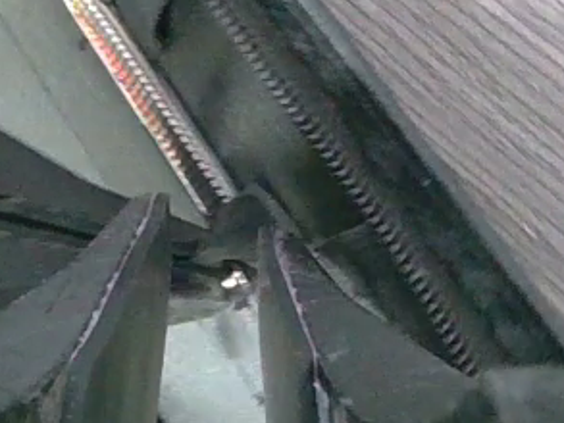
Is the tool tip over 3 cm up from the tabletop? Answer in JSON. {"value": true}
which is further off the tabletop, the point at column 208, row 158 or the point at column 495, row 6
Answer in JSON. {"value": "point at column 208, row 158"}
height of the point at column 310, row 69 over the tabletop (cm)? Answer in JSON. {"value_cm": 4.7}
